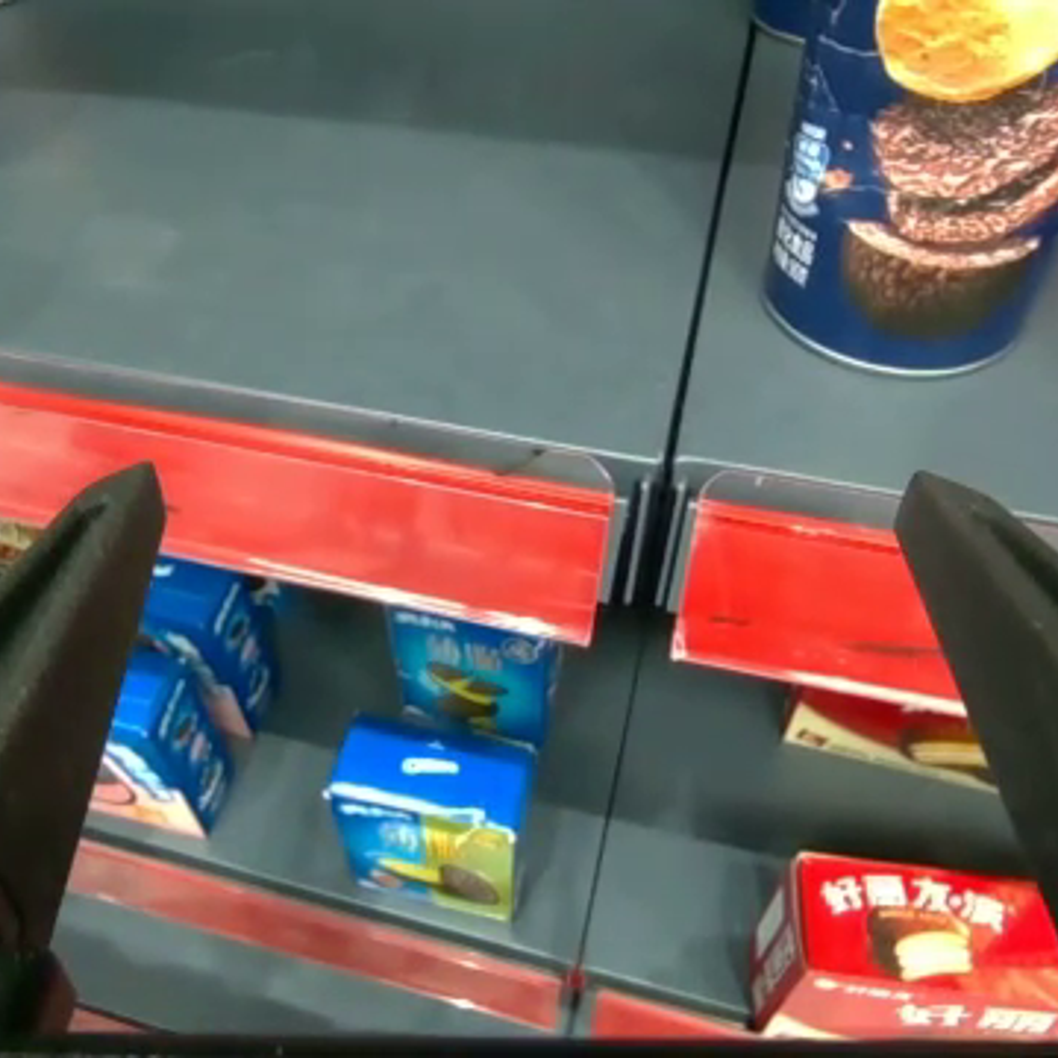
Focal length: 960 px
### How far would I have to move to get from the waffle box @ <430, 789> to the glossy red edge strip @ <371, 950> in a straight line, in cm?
roughly 14.0 cm

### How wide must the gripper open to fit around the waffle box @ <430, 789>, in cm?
roughly 9.3 cm

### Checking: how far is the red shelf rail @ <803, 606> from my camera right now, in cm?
roughly 21.5 cm

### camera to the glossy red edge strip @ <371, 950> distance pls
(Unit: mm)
roughly 527 mm

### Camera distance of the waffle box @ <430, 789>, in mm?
roughly 450 mm

